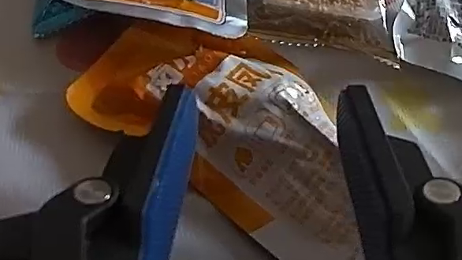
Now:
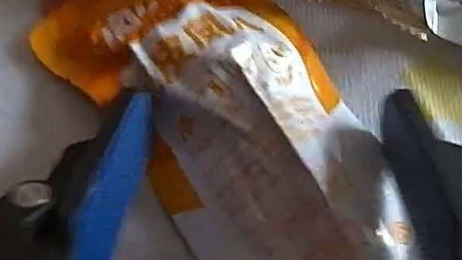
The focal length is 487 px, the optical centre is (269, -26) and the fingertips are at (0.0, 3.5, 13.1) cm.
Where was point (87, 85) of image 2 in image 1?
[139, 131]
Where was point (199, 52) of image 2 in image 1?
[251, 94]
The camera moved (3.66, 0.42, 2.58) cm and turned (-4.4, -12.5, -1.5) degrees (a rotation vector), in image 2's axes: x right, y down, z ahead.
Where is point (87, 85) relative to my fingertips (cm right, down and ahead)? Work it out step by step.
Match in image 1: (139, 131)
Lens distortion: noticeable, but triangulation still works here
Without the rotation = (139, 131) rotated by (4.4, 12.5, 1.5) degrees = (246, 84)
Shift in x = 246 - 87 = 159 px
Pixels from centre = 246 - 269 = -23 px
Depth = (focal length × move right - pixels from centre × move ahead) / shift = (487 × 3.66 - (-23) × 2.58) / 159 = (1782.42 - (-59.34)) / 159 = 1841.76 / 159 = 11.6 cm
Right of the camera ≈ -4.7 cm
Down from the camera ≈ 2.8 cm
From the fingertips = (right, down, depth) - fingertips = (-4.7, 2.8, 11.6) - (0.0, 3.5, 13.1) = (-4.7, -0.7, -1.5) cm
Would the fingertips close on that exact spot? maybe
